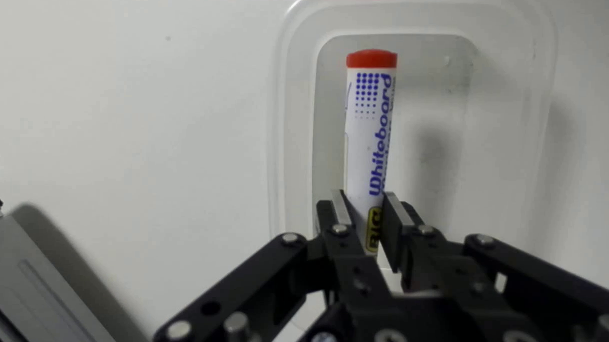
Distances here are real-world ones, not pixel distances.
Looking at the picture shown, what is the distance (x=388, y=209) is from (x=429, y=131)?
0.081m

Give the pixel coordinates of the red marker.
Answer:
(373, 122)

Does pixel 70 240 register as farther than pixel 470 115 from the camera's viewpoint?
Yes

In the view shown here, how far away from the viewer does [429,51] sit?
0.655 feet

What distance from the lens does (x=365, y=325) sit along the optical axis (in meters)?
0.079

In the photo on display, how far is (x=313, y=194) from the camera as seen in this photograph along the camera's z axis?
9.32 inches

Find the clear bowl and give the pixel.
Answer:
(505, 92)

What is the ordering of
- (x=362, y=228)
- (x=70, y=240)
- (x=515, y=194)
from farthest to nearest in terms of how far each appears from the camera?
(x=70, y=240) > (x=515, y=194) > (x=362, y=228)

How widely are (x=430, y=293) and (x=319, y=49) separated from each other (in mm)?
147

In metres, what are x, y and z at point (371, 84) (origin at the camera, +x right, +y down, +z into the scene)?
(0.026, -0.034, 0.145)

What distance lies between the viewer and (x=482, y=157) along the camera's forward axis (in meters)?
0.214

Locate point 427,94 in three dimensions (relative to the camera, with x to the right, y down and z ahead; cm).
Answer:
(6.9, -4.3, 20.7)

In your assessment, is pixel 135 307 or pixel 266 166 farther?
pixel 135 307

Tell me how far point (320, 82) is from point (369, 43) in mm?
34

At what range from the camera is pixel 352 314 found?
86 millimetres

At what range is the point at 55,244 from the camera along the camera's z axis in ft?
0.916

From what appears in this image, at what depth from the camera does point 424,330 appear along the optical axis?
85 millimetres

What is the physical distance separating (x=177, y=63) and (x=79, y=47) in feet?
0.210

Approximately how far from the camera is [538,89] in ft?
0.650
